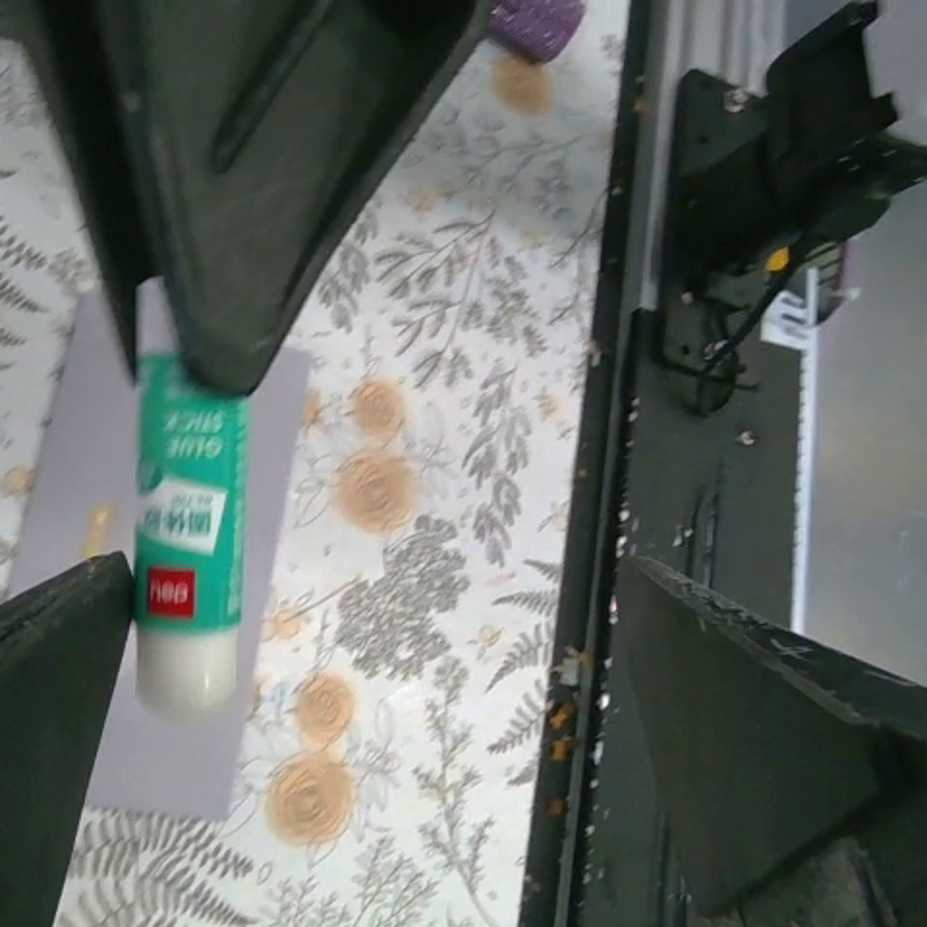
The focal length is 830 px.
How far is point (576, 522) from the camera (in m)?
0.45
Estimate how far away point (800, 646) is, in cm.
10.2
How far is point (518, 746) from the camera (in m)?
0.41
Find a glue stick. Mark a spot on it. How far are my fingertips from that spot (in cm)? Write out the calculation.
Where the fingertips would meet: at (372, 577), depth ≈ 14.9 cm
Glue stick: at (196, 420), depth ≈ 13.5 cm
Ahead = object depth - fingertip depth = 13.5 - 14.9 = -1.4 cm
Right of the fingertips ≈ -2.8 cm
Down from the fingertips ≈ -2.7 cm
Straight-line distance = √(ahead² + right² + down²) = √((-1.4)² + (-2.8)² + (-2.7)²) = 4.1 cm
